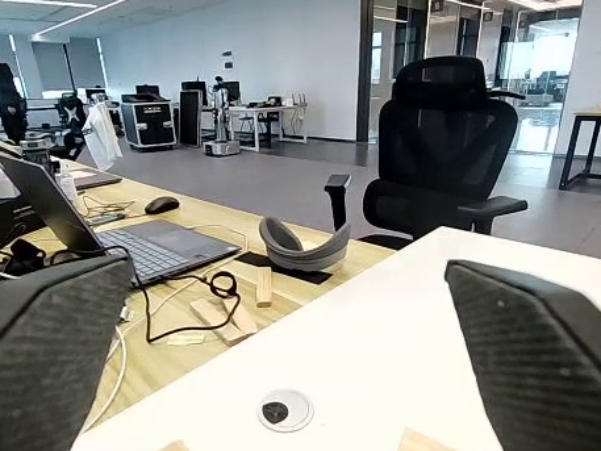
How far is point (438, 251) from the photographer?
2.584ft

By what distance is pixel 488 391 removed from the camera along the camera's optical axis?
0.077 m

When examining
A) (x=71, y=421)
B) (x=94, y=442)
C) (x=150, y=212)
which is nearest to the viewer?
(x=71, y=421)

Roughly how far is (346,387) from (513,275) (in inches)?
15.61

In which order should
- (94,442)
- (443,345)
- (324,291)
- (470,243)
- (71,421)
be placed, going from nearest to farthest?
1. (71,421)
2. (94,442)
3. (443,345)
4. (324,291)
5. (470,243)

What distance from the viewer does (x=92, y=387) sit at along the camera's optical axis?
0.075m

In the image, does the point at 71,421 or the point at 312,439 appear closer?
the point at 71,421

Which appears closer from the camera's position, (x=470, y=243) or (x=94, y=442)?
(x=94, y=442)

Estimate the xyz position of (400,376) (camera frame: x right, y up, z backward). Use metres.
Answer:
(0.115, -0.174, -0.449)

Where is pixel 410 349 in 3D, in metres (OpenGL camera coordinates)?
(0.140, -0.157, -0.497)

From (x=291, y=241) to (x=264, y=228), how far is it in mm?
57

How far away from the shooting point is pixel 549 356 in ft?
0.201

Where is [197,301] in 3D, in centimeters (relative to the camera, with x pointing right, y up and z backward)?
(-16.5, -12.2, -62.4)

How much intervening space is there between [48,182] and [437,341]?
0.641 metres

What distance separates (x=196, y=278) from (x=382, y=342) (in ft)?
1.173

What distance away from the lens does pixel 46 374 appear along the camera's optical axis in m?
0.063

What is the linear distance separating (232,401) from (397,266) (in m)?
0.420

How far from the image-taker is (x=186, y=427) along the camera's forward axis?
380mm

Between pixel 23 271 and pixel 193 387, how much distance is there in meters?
0.438

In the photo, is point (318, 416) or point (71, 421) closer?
point (71, 421)

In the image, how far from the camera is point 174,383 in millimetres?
441

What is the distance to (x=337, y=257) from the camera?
28.92 inches

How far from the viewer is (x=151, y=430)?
0.376 metres
